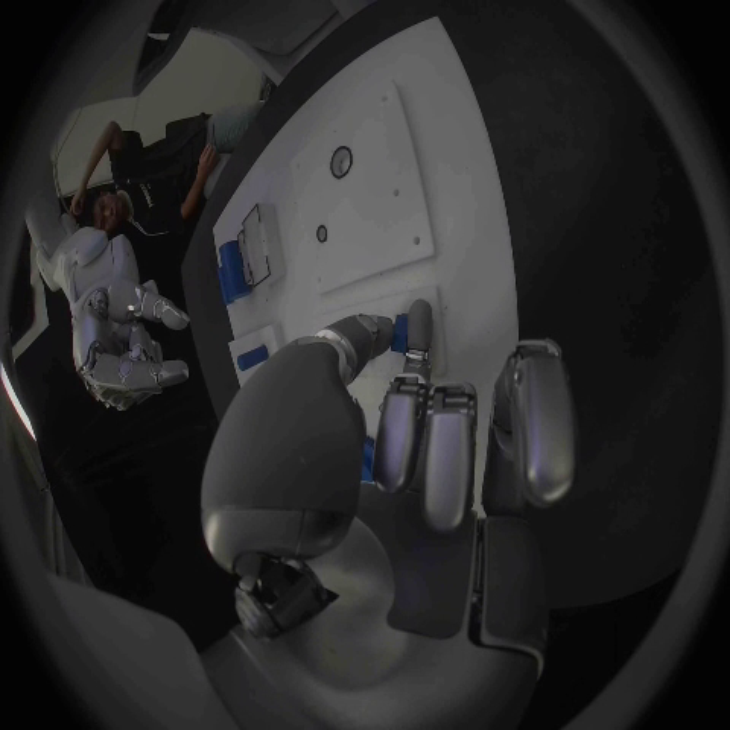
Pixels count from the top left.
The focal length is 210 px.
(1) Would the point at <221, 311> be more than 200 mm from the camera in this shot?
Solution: yes
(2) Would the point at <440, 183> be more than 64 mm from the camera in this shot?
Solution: yes
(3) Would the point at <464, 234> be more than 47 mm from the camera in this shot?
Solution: yes
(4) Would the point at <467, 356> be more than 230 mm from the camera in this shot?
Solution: no
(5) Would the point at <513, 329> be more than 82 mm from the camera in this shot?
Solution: yes
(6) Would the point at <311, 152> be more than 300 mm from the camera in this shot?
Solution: no
